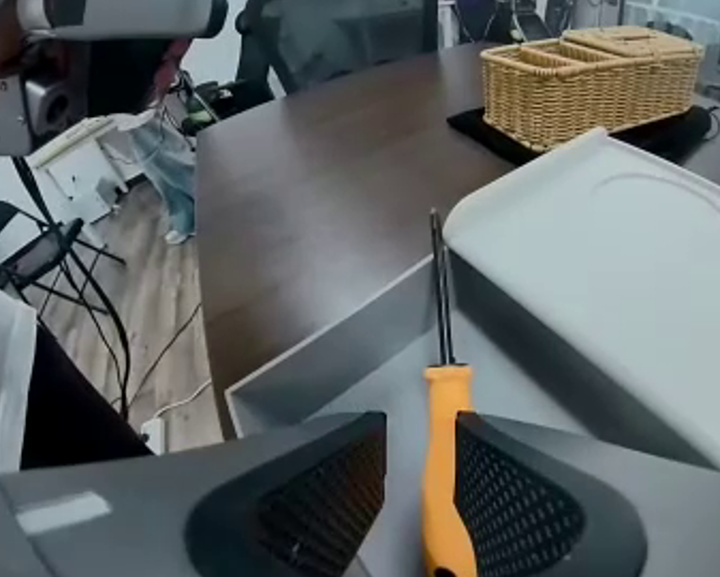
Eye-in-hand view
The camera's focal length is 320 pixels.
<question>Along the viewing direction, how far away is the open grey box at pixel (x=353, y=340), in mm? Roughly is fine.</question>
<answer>155</answer>
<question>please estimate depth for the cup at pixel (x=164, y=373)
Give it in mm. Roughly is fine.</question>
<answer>Not in the image.</answer>
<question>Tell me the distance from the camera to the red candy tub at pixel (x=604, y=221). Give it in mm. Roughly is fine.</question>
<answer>Not in frame.</answer>
